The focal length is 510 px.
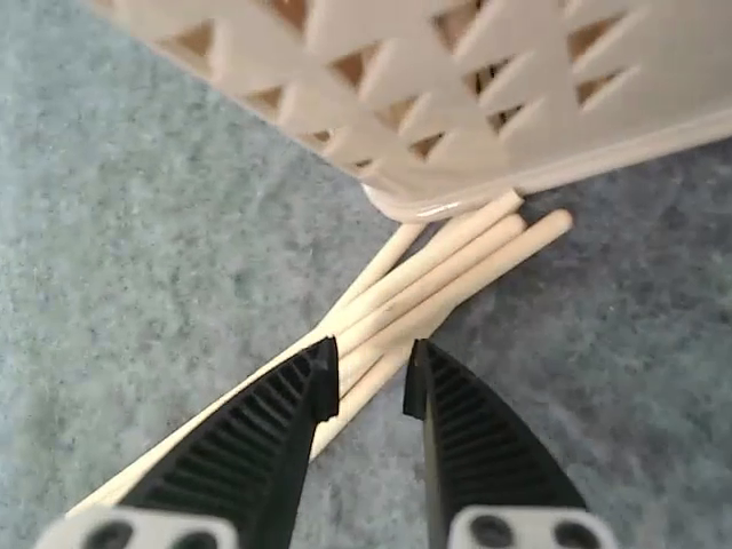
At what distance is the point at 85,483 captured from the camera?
0.659 feet

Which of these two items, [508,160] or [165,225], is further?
[165,225]

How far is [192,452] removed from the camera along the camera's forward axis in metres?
0.091

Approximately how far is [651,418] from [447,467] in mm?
59

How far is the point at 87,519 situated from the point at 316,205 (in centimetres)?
11.3

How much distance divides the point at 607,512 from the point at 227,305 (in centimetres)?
12.9

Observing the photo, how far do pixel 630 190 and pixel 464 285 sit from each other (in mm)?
46

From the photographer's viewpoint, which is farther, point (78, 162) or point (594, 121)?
point (78, 162)

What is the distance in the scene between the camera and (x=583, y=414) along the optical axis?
0.125 m

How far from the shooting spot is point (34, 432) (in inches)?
8.58

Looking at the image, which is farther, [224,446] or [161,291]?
[161,291]

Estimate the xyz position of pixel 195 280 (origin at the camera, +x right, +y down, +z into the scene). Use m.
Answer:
(-0.066, 0.002, 0.188)

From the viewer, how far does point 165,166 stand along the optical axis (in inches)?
7.95

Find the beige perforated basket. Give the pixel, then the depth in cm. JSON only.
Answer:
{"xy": [480, 195], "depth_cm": 13.9}

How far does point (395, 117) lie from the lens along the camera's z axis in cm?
10.3

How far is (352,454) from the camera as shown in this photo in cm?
15.1

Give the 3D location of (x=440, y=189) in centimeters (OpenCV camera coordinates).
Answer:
(1.7, -2.3, 13.9)

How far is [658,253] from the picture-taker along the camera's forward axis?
12.1 centimetres
